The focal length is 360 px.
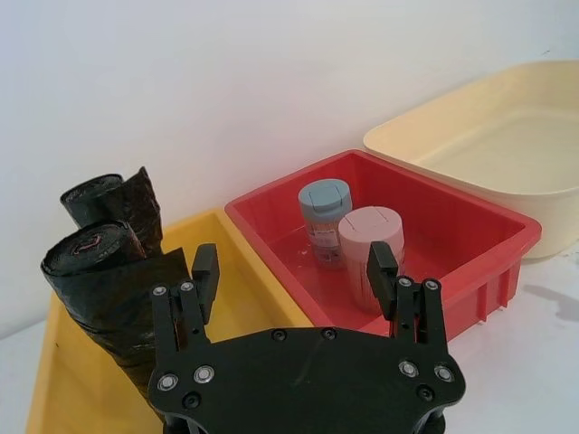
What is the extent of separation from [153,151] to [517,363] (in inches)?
15.32

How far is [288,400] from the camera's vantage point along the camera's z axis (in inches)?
3.92

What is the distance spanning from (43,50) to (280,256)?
11.85 inches

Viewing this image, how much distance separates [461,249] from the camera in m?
0.335

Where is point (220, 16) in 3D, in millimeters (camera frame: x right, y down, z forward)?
(-74, -220, 384)

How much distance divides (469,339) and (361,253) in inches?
4.31

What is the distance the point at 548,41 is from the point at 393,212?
65.7 cm

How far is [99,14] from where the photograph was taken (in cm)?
32.8

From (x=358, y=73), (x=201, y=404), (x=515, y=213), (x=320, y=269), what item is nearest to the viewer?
(x=201, y=404)

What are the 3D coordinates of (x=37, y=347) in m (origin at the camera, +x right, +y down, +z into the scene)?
(-0.274, 0.141, 0.384)

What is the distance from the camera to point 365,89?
522 mm

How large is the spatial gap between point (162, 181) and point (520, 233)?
352 mm

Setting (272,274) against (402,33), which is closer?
(272,274)

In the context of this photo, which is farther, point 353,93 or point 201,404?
point 353,93

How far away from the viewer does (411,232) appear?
396 mm

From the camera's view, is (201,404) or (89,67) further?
(89,67)

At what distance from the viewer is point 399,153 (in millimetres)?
527

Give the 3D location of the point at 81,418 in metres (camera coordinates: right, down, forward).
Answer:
(-0.156, 0.151, 0.266)

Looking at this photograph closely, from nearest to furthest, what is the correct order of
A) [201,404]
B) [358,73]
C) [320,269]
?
[201,404] → [320,269] → [358,73]

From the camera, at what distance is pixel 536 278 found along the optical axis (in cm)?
32.8

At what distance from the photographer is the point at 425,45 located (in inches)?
21.86

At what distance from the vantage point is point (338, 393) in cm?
10.1

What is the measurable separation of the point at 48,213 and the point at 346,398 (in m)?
0.378
